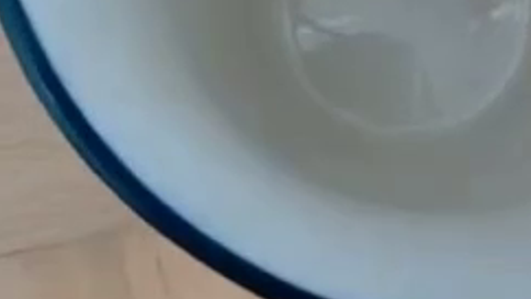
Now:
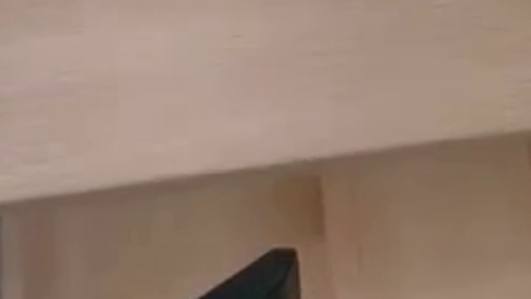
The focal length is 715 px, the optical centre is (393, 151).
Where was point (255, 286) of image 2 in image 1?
on the gripper
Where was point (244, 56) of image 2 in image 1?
out of view
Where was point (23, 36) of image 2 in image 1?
out of view
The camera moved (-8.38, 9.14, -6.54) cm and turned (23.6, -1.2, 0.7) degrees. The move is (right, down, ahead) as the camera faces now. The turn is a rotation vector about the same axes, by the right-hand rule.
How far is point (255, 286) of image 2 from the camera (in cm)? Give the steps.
Match in image 1: it moves with the camera, so can't triangulate
Estimated depth ≈ 9.0 cm
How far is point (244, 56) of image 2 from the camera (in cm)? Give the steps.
Match in image 1: out of view, so can't triangulate
Estimated depth ≈ 21.5 cm
